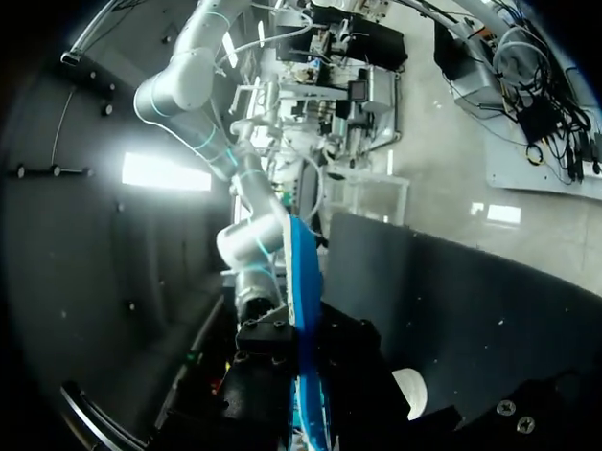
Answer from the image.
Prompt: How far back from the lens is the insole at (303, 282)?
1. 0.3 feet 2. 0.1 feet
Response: 1.

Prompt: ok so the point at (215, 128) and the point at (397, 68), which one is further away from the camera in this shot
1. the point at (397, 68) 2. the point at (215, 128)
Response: 1.

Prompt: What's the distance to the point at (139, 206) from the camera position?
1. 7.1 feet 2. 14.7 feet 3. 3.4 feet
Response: 1.

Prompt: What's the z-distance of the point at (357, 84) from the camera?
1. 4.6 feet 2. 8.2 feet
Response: 1.

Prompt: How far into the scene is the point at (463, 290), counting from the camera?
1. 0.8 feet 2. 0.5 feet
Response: 2.

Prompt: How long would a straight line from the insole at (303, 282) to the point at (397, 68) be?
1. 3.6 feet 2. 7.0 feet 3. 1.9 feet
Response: 2.

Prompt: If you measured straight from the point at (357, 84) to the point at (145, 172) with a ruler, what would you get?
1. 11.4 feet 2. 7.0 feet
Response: 2.

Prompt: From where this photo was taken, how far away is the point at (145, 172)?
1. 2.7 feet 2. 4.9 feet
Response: 2.

